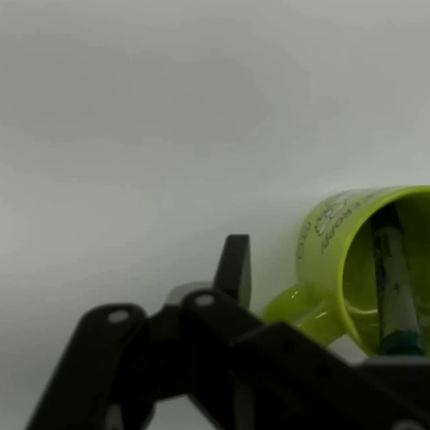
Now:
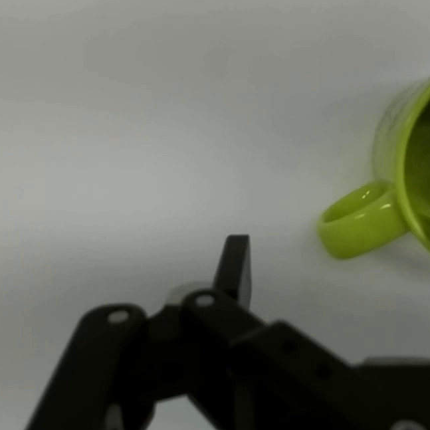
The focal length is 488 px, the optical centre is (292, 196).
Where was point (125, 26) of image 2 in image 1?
[61, 140]
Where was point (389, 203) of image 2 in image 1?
[326, 311]
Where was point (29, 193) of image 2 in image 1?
out of view
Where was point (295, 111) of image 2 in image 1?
[226, 220]
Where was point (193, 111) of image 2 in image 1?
[127, 220]
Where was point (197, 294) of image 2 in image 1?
on the gripper
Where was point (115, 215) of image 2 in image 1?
[40, 326]
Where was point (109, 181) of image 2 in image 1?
[35, 290]
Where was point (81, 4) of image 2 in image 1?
[15, 117]
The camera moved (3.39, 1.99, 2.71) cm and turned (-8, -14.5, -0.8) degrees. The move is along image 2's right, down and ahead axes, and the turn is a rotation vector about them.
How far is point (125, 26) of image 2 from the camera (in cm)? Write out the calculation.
In image 1: (61, 140)
Lens distortion: small
Corrected for the turn = (61, 140) rotated by (8, 14.5, 0.8) degrees = (196, 74)
Disparity in x = 196 - 125 = 71 px
Pixels from centre = 196 - 292 = -96 px
Depth = (focal length * move right - pixels from centre * move ahead) / disparity = (488 * 3.39 - (-96) * 2.71) / 71 = (1654.32 - (-260.16)) / 71 = 1914.48 / 71 = 27.0 cm
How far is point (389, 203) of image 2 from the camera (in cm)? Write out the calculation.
In image 1: (326, 311)
Lens distortion: small
Corrected for the turn = (326, 311) rotated by (8, 14.5, 0.8) degrees = (452, 246)
Disparity in x = 452 - 389 = 63 px
Pixels from centre = 452 - 292 = 160 px
Depth = (focal length * move right - pixels from centre * move ahead) / disparity = (488 * 3.39 - 160 * 2.71) / 63 = (1654.32 - 433.6) / 63 = 1220.72 / 63 = 19.4 cm
